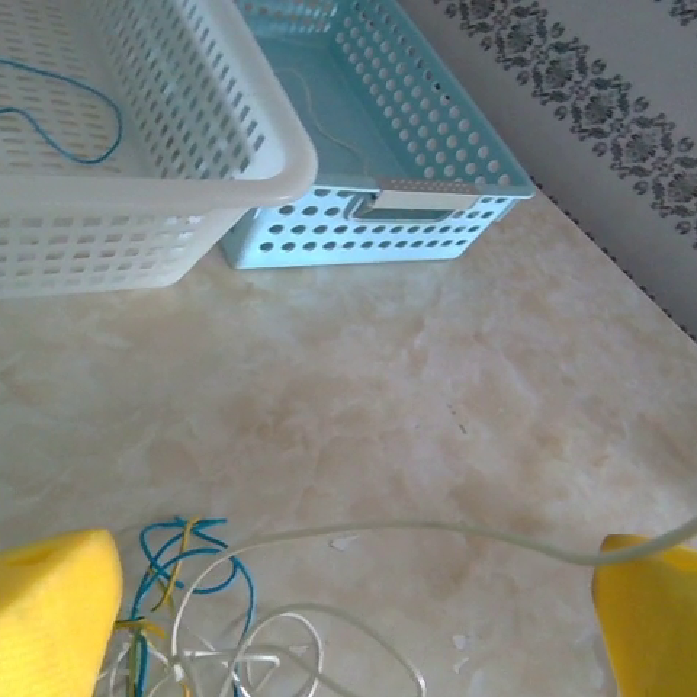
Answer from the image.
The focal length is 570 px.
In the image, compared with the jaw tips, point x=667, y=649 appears lower.
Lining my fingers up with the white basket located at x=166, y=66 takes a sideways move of 10.9 centimeters to the left.
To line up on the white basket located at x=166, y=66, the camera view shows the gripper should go up.
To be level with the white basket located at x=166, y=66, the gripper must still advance 29.4 centimeters.
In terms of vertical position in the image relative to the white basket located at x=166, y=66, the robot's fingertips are further down.
